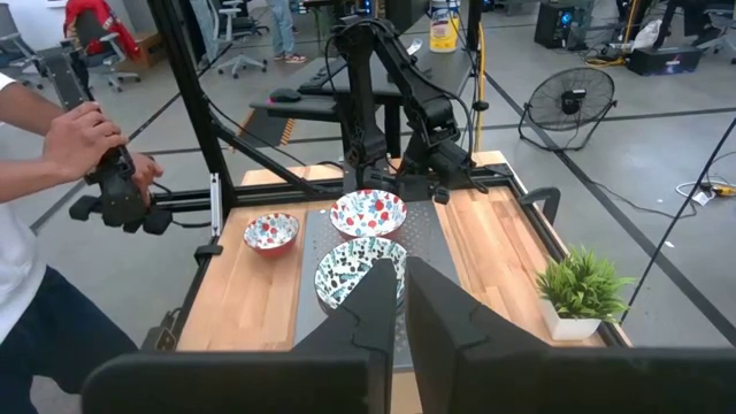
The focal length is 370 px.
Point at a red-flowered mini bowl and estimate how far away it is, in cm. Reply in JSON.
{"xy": [369, 211], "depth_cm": 60.5}
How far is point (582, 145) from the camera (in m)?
2.743
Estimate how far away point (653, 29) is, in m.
3.759
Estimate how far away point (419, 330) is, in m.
0.085
